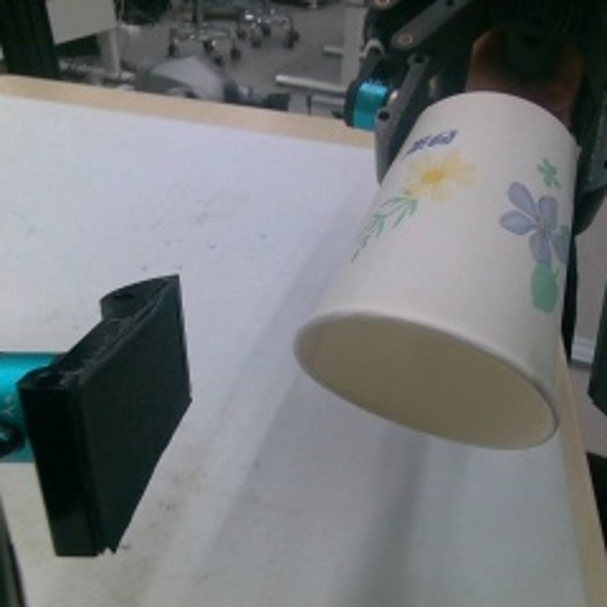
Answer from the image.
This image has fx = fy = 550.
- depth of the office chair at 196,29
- 322.0 cm
